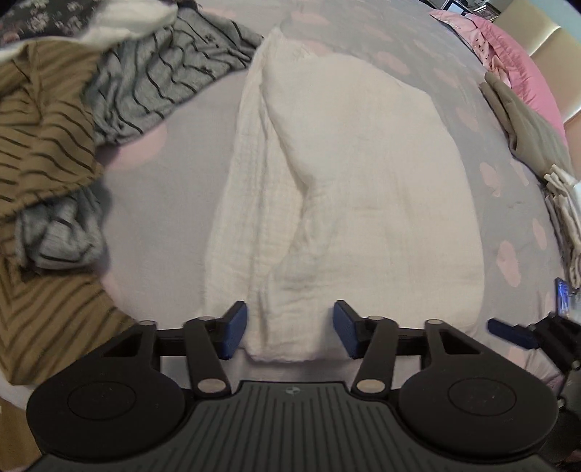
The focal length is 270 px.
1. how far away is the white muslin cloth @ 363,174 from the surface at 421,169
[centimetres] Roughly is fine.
roughly 7 centimetres
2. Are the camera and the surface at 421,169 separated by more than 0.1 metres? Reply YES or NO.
YES
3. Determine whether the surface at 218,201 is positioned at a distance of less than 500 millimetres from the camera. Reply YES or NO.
YES
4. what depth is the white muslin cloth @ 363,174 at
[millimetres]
roughly 206 millimetres
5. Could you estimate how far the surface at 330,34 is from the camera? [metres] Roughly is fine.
roughly 0.37 metres
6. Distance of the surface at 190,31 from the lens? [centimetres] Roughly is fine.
roughly 25 centimetres
